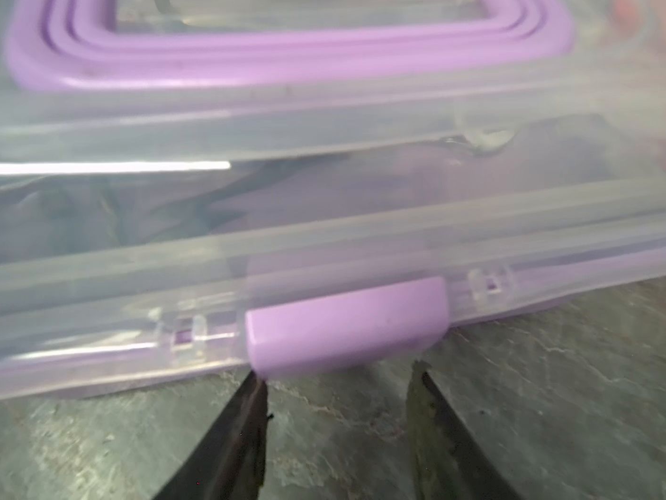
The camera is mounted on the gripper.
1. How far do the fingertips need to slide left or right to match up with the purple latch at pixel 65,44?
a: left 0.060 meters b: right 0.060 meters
a: left 0.060 meters
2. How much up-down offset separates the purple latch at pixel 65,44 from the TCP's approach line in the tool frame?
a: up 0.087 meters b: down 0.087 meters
a: up 0.087 meters
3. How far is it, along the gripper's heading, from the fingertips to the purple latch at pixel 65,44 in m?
0.016 meters
